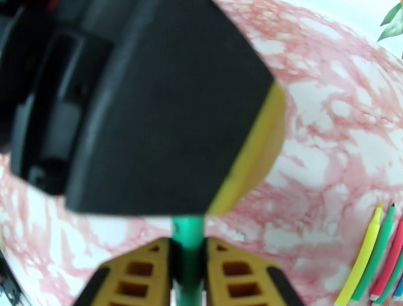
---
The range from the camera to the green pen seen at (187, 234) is 79 mm.
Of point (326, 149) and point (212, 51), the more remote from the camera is point (326, 149).
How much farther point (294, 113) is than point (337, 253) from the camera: 70 mm.
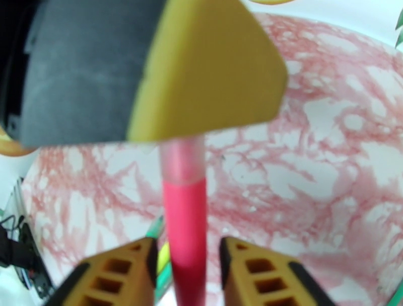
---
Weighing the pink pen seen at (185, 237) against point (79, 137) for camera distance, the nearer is point (79, 137).
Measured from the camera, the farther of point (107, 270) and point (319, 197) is point (319, 197).
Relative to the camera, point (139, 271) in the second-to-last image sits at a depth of 68 mm.
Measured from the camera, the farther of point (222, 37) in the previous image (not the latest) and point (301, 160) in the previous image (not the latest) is point (301, 160) in the previous image (not the latest).
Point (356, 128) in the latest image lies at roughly 193 mm from the camera.
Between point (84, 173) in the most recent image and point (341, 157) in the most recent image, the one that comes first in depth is point (341, 157) in the most recent image.
